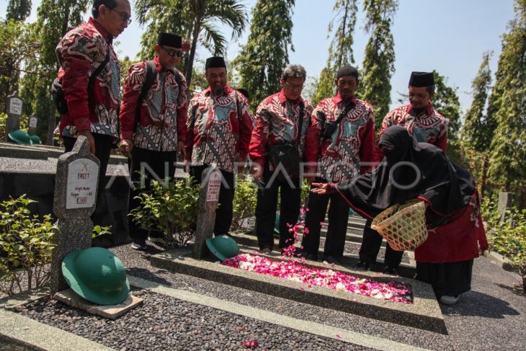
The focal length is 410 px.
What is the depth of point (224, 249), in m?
3.889
